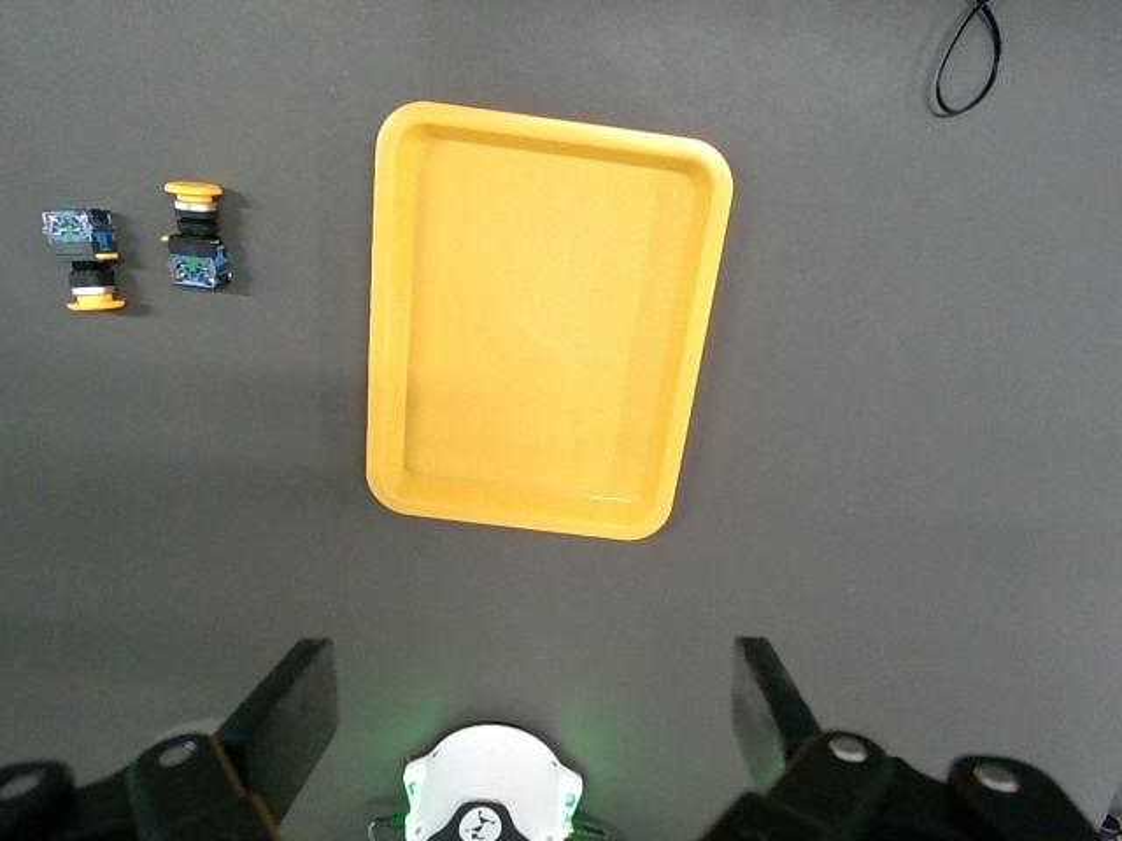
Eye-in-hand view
What's the range from the camera to the yellow tray? Reply in plain English.
The yellow tray sits about 54.3cm away.
In this image, is the yellow tray narrower than 10cm?
nope
